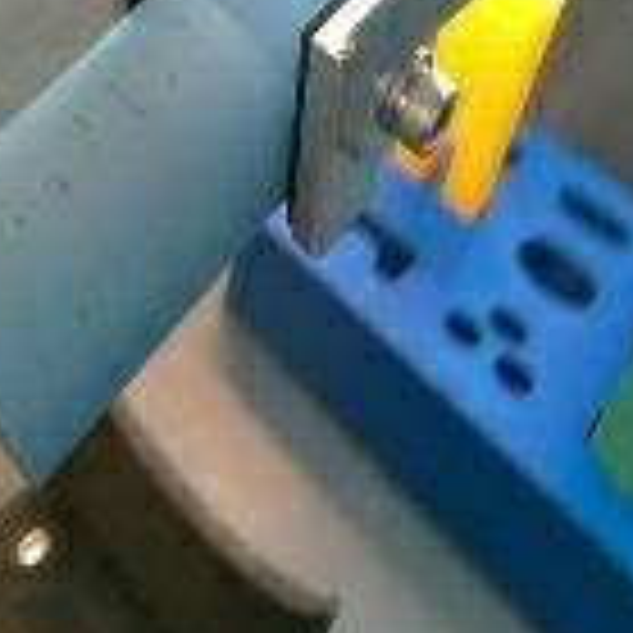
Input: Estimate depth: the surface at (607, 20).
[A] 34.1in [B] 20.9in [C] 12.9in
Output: B
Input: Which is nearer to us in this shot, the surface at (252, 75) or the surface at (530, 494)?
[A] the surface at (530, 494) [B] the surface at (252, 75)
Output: B
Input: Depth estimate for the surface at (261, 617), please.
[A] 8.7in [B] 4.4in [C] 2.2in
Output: A
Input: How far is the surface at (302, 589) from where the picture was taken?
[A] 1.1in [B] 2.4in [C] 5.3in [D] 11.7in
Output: D
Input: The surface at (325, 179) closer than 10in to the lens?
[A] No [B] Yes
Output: B
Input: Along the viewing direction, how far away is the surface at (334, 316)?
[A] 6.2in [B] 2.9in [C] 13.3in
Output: C
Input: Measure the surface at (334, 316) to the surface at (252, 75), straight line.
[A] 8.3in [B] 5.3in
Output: A
